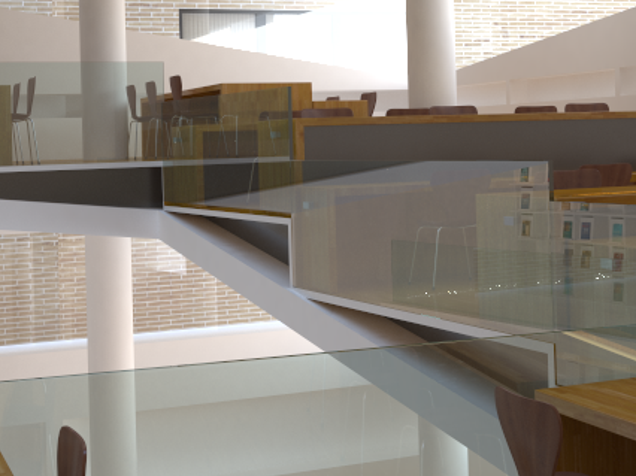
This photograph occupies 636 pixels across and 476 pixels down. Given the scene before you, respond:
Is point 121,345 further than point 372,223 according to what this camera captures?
Yes

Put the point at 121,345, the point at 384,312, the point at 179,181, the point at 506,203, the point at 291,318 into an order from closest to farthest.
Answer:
1. the point at 506,203
2. the point at 384,312
3. the point at 291,318
4. the point at 179,181
5. the point at 121,345

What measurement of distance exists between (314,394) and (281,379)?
116 mm

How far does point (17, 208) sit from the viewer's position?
33.3 ft

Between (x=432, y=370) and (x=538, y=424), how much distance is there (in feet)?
2.16

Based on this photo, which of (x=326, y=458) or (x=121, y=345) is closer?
(x=326, y=458)

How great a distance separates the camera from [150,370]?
4050 mm

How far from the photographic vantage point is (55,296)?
588 inches

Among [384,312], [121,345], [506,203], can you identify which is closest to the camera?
[506,203]

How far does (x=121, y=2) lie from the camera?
42.4 ft

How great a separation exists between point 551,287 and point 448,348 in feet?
4.54

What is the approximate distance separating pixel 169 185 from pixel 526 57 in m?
4.75

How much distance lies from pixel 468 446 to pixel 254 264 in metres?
4.57

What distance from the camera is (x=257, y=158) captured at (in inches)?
338

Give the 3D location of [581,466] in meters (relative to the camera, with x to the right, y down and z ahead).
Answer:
(0.85, 0.74, 4.31)

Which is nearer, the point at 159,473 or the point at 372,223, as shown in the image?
the point at 159,473

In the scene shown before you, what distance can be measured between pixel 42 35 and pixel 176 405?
11027 millimetres

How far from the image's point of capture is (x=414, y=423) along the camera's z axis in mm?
4269

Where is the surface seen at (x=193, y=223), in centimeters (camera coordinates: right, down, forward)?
(-92, -12, 1007)

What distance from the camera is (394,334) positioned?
284 inches

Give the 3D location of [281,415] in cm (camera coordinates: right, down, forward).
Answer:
(-11, 54, 416)

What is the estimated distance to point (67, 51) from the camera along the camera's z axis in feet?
47.8

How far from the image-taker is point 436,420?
14.1 feet
